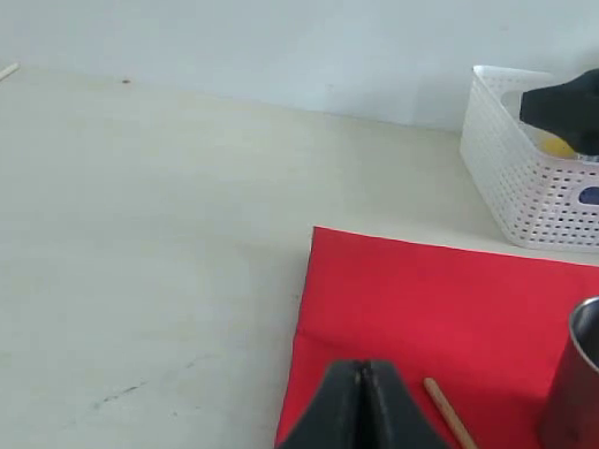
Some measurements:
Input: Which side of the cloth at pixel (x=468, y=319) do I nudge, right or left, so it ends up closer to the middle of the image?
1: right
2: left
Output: 1
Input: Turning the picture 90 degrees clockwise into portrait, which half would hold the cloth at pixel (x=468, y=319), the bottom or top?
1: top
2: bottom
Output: 2
